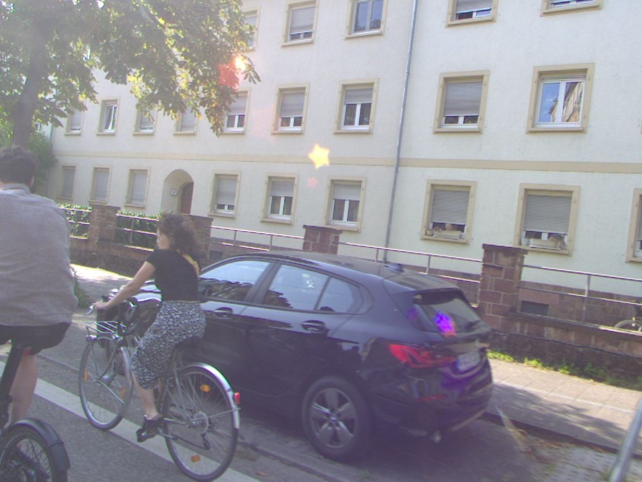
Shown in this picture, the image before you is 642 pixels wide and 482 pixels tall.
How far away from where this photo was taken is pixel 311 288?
447 centimetres

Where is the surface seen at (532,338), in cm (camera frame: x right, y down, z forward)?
(312, 138, 772)

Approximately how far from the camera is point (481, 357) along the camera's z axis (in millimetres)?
4496

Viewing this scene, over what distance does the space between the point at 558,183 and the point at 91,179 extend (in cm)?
2069

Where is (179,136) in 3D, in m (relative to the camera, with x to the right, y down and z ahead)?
(-5.60, -3.98, 22.01)

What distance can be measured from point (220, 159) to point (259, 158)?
6.52 feet

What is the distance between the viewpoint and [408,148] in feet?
52.5

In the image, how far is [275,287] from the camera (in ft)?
15.3

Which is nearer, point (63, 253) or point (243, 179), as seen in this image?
point (63, 253)

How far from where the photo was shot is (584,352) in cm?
726

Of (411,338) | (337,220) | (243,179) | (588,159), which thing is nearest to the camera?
(411,338)

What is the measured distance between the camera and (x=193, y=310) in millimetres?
3466

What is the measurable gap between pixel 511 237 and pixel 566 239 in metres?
1.41

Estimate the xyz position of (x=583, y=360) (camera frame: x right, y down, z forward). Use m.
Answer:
(3.68, 1.61, 7.29)

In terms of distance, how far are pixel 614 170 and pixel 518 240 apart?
2.82 meters

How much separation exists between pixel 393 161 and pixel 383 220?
5.75 ft

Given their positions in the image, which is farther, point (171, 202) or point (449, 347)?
point (171, 202)

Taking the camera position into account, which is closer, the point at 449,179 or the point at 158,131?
the point at 449,179

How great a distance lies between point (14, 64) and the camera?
9593mm

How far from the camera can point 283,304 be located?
15.5 feet

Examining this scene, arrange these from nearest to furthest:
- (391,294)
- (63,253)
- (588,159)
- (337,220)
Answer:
(63,253), (391,294), (588,159), (337,220)

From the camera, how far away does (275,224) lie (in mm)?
18778

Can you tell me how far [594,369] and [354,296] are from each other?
15.4ft
